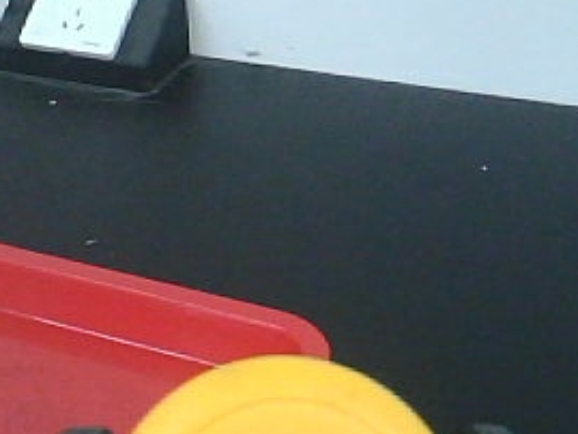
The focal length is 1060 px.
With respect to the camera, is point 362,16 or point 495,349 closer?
point 495,349

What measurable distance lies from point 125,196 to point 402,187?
0.628ft

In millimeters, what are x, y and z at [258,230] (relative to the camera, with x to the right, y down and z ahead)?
(-20, 9, 690)

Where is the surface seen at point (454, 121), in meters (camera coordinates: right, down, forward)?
(0.128, -0.074, 0.830)

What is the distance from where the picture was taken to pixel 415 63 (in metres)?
0.88

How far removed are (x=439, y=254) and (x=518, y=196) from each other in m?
0.10

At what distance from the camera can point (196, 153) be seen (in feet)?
2.57

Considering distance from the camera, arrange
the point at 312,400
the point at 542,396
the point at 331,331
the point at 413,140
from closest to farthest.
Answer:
the point at 312,400 → the point at 542,396 → the point at 331,331 → the point at 413,140

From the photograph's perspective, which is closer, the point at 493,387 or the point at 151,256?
the point at 493,387

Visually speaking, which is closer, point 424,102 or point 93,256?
point 93,256

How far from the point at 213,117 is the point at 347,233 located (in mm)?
197

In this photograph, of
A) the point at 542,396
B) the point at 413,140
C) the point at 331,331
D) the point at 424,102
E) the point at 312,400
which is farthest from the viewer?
the point at 424,102

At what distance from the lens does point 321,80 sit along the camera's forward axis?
2.941ft

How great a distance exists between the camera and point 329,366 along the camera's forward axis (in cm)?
11.7

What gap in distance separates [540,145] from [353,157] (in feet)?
0.46

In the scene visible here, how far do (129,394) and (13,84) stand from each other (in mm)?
421

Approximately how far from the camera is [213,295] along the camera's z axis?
0.57 m

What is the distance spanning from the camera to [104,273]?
23.07 inches

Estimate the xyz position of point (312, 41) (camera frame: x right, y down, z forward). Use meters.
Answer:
(0.020, -0.148, 0.902)

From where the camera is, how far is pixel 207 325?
0.56 meters

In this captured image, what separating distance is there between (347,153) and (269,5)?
183 mm

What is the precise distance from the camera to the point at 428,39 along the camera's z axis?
868 millimetres

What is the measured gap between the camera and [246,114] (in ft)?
2.75
